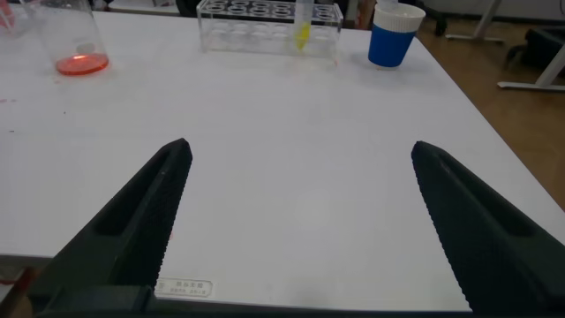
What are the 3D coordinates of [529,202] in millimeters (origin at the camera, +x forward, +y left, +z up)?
(294, -258, -42)

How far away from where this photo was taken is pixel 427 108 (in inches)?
16.30

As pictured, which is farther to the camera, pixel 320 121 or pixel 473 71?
pixel 473 71

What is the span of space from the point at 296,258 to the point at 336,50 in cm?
43.3

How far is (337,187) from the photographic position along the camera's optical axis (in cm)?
29.4

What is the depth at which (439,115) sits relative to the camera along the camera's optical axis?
40.4cm

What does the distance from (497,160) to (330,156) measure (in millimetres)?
202

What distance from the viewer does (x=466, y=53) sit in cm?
242.9

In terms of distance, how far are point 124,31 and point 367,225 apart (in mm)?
576

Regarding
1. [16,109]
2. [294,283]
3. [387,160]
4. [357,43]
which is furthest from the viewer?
[357,43]

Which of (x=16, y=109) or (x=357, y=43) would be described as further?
(x=357, y=43)

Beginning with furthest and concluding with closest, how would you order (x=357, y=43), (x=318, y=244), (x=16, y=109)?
(x=357, y=43)
(x=16, y=109)
(x=318, y=244)

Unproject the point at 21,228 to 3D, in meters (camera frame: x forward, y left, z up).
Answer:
(0.239, 0.218, -0.056)

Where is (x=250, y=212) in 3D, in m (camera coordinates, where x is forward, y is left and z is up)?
(0.265, 0.028, -0.046)

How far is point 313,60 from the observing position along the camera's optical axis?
509mm

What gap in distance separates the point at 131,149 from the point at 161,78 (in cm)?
16.5

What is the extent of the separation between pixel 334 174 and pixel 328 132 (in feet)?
0.243

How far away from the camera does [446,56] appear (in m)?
2.343

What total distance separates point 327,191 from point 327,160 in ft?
0.151

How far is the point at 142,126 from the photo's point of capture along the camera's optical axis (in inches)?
13.66

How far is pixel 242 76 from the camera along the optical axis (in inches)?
17.78

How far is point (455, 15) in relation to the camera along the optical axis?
10.273ft

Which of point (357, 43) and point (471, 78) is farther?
point (471, 78)
